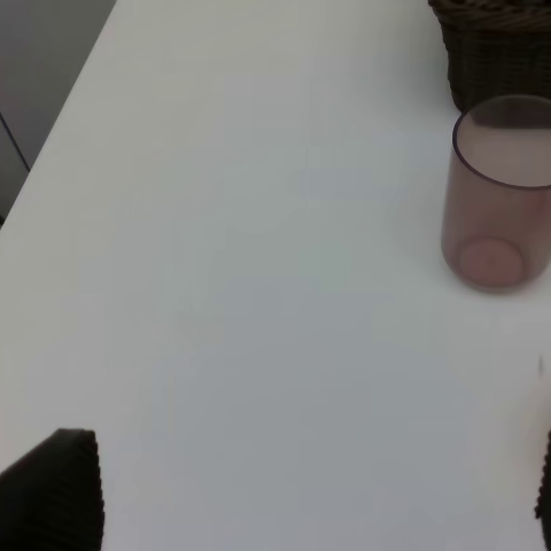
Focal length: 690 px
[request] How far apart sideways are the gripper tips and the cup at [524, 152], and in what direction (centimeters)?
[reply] 11.2 centimeters to the right.
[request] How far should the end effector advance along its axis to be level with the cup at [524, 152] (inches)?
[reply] Around 10.2 inches.
